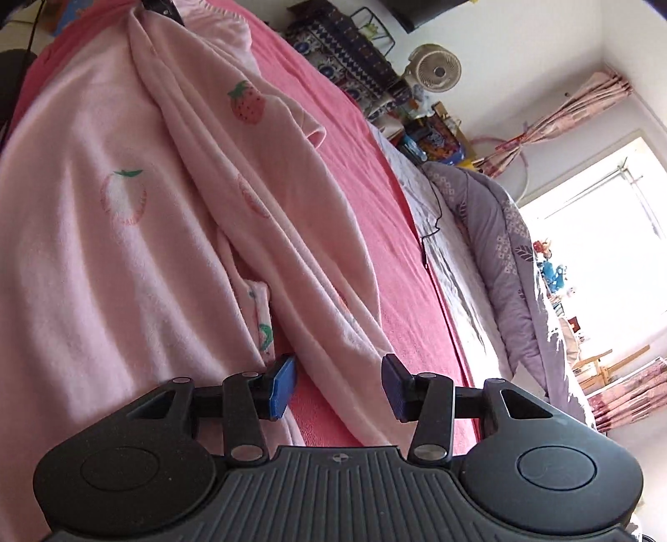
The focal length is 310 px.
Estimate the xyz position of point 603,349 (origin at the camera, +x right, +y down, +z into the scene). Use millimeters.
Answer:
(1979, 457, 1679)

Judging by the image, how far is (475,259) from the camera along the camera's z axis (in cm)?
97.5

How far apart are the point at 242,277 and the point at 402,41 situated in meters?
1.915

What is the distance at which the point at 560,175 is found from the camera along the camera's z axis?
1933mm

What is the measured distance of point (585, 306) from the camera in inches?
88.47

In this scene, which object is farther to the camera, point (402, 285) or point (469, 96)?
point (469, 96)

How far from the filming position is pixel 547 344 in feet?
2.558

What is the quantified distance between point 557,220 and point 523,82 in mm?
1403

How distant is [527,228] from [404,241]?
29.30 inches

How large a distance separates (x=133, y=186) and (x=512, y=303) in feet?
3.169

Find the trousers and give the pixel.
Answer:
(124,217)

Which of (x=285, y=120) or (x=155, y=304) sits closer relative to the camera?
(x=155, y=304)

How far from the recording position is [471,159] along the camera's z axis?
2.013 meters

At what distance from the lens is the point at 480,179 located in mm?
1020

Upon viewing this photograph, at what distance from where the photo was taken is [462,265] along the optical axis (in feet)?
2.636

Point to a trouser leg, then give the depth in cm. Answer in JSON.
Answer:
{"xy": [316, 300], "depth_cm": 14.0}

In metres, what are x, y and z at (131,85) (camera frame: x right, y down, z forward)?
(-0.129, -0.125, 0.130)

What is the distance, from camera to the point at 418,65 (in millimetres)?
1176

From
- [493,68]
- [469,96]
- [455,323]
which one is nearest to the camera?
[455,323]
